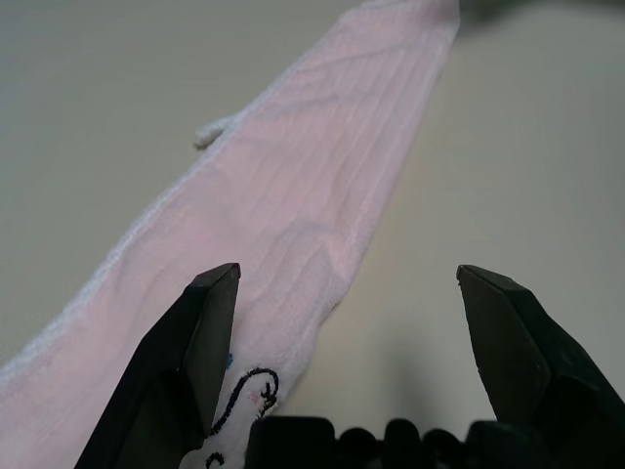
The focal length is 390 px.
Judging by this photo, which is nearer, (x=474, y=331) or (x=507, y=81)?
(x=474, y=331)

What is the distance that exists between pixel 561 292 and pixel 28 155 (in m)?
0.358

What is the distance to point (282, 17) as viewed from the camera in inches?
16.21

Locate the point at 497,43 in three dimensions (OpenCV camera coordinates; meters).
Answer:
(0.172, -0.182, 0.354)

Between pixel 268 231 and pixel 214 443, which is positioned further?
pixel 268 231

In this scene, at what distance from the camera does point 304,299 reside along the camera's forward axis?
18.6cm

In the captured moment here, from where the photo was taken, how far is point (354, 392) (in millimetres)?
168

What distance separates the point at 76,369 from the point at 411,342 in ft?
0.463

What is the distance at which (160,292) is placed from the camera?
0.177 metres

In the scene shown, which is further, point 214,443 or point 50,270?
point 50,270

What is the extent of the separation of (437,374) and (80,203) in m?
0.235

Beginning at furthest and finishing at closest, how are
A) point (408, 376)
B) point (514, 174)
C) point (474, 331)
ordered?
point (514, 174)
point (408, 376)
point (474, 331)

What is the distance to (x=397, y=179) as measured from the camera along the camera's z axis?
0.809 ft

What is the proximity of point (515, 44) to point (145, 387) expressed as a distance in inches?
16.16

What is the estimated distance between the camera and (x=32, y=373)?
0.484ft

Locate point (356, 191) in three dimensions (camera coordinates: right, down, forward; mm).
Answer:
(26, -28, 227)

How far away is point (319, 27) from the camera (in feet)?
1.276

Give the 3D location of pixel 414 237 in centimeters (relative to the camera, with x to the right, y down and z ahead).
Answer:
(5.8, -0.1, 21.8)

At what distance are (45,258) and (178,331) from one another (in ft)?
0.614

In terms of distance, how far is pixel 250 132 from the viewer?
0.839 feet

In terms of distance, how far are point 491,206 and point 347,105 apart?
0.123m

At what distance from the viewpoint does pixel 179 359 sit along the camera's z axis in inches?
2.98

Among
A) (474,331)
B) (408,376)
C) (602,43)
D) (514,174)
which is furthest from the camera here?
(602,43)
